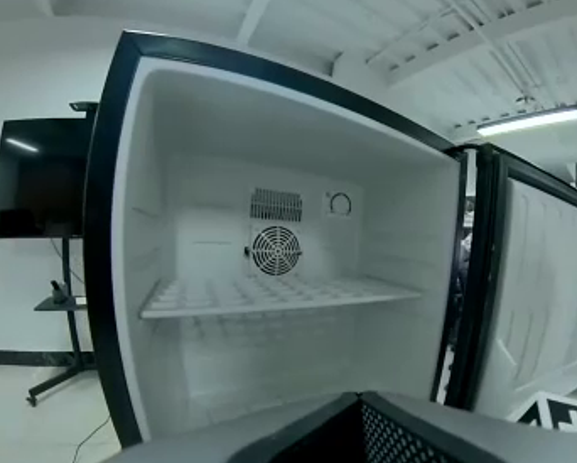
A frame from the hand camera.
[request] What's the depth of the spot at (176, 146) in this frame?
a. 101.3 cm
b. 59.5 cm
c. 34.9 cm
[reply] c
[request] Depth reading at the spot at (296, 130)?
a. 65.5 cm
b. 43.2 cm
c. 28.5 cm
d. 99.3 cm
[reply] c
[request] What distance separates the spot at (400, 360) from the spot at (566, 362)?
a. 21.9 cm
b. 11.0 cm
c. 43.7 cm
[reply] c
